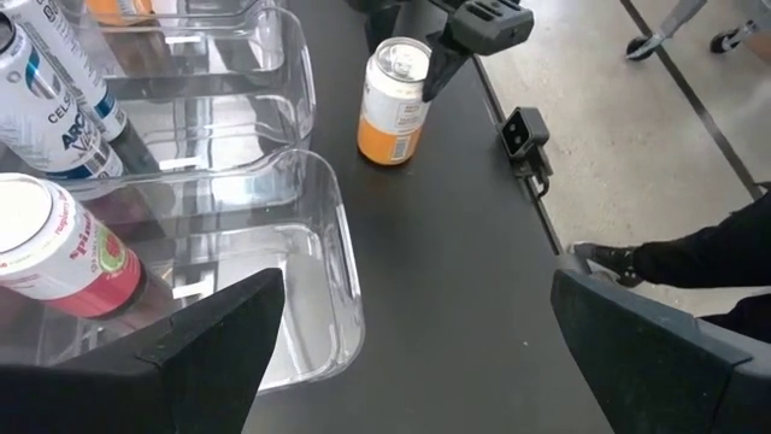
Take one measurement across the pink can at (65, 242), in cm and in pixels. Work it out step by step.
Real span ≈ 6.9 cm
Edge pixels: (42, 300), (81, 204)
Span in pixels = √((81 - 42)² + (300 - 204)²) = 104 px
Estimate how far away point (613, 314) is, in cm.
8.3
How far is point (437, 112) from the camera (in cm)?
47.6
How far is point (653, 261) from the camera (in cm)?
110.7
